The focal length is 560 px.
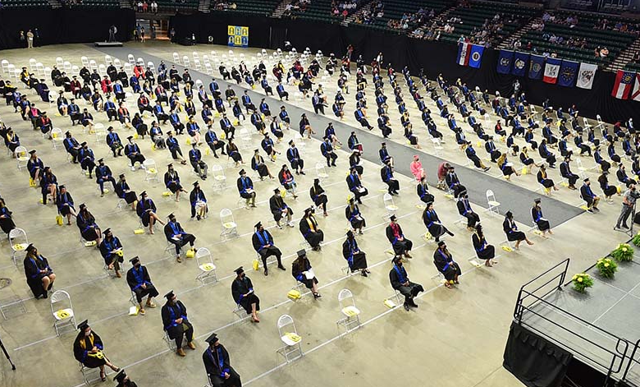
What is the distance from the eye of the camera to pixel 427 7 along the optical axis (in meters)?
47.6

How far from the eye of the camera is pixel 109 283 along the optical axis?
46.5 feet

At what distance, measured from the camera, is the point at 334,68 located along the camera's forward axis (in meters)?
44.6

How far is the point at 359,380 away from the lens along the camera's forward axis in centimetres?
1135

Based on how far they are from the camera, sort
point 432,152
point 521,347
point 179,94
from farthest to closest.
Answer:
point 179,94
point 432,152
point 521,347

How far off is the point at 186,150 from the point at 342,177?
696 centimetres

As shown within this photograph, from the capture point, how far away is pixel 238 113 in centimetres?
2786

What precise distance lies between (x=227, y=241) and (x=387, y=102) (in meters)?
21.2

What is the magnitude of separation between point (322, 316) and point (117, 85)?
69.1 ft

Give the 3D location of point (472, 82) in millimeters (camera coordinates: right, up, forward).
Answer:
(11329, 8244, 41458)

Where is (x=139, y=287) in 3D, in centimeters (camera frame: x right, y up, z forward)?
(-419, -219, 1300)

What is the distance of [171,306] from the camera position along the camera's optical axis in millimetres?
11939

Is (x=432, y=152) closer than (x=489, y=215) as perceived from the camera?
No

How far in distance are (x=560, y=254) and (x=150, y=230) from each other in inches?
493

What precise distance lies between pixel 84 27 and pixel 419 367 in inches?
1779

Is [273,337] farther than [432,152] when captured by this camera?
No

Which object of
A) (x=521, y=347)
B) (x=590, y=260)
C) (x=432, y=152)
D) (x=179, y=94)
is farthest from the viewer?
(x=179, y=94)

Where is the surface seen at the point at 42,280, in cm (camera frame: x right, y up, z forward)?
(-654, -205, 1323)

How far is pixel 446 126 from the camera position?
3059 cm

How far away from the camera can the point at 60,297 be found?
41.2ft

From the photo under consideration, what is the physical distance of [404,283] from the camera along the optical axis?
45.4ft

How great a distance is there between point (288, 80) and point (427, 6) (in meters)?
16.6
